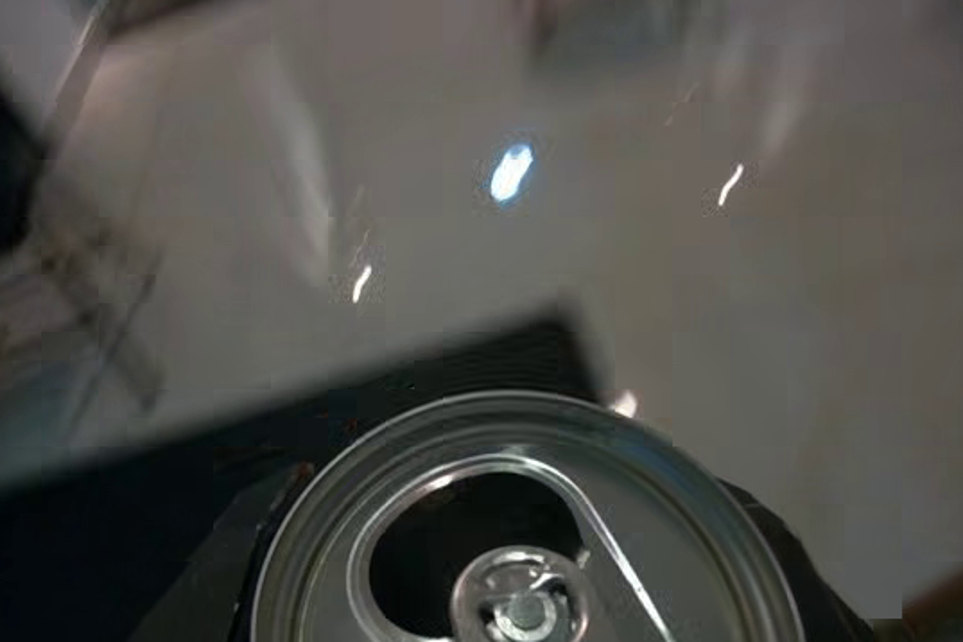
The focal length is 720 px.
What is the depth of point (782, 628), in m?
0.065
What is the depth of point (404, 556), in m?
0.078
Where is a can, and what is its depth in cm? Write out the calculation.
Pixel: (528, 637)
Edges: (253, 620), (797, 620)
Size in pixels = 797 - 253 = 544 px
Real size ≈ 5.0 cm
Depth = focal length * real size / size in pixels = 720 * 5.0 / 544 = 6.6 cm
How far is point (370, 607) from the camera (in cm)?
7.0
